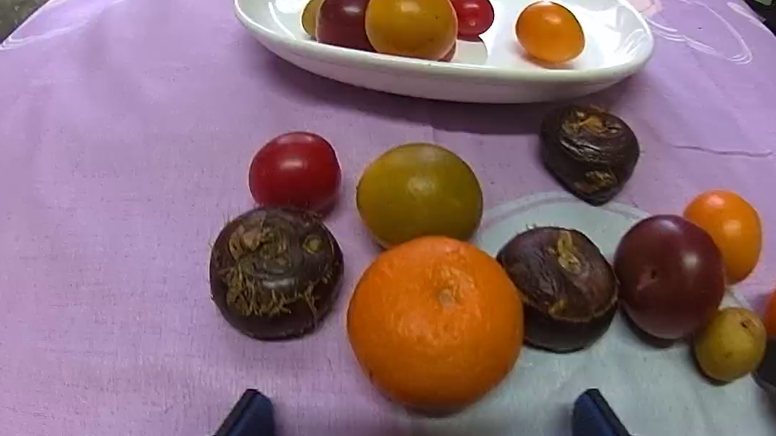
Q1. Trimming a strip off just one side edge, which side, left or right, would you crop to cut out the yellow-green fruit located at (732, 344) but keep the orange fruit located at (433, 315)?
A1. Right.

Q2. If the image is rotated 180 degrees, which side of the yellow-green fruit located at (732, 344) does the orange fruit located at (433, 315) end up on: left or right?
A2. Right.

